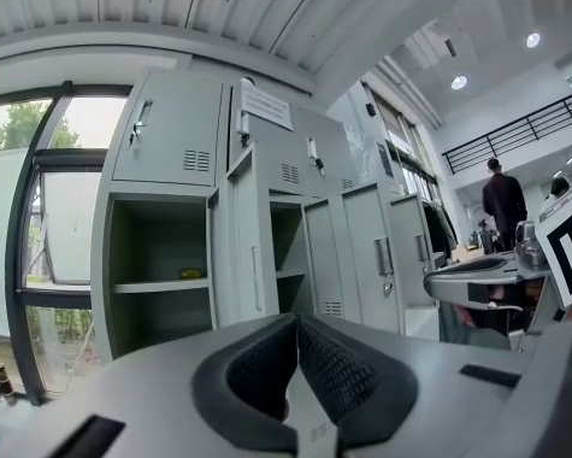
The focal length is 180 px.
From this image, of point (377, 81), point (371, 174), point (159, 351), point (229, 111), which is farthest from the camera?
point (377, 81)

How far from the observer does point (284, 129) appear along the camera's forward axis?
0.629m

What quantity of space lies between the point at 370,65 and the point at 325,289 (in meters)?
1.818

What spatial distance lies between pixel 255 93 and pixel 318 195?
0.450 meters

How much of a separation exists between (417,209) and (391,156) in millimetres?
2889

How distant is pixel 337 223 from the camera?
0.508 m

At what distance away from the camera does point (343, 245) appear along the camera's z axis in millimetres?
491

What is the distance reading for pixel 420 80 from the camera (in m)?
3.390

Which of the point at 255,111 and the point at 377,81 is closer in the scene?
the point at 255,111

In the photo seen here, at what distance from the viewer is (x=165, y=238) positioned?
68.4 cm

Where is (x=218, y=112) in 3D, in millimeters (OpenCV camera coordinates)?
(-222, -375, 516)

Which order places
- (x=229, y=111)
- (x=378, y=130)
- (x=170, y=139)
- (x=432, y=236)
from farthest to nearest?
1. (x=378, y=130)
2. (x=432, y=236)
3. (x=229, y=111)
4. (x=170, y=139)

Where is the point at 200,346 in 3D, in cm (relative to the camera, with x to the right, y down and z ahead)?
(-3.8, 5.2, 7.0)

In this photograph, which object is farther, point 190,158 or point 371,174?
point 371,174

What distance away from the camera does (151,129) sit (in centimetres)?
40.3

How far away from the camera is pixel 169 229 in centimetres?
69.6

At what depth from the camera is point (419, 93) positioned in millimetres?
3624

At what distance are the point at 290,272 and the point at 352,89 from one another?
2.852 metres

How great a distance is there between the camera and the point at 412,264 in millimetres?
574

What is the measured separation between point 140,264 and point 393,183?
239.7cm

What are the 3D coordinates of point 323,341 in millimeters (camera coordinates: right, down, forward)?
(18, 57, 83)

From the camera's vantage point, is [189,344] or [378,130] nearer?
[189,344]

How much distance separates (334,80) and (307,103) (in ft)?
1.080
